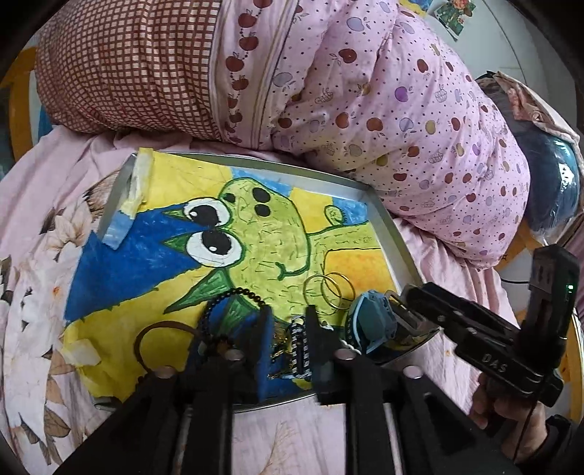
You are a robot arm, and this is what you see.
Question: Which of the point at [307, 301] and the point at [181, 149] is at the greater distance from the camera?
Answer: point at [181, 149]

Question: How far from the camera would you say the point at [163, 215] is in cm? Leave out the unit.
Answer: 20.4

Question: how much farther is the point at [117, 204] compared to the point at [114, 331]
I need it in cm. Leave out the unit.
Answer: 4.4

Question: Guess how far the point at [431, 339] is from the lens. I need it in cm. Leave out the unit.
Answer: 25.1

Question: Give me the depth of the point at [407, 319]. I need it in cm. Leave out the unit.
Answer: 21.1

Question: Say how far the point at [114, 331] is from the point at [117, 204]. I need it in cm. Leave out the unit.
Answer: 11.9

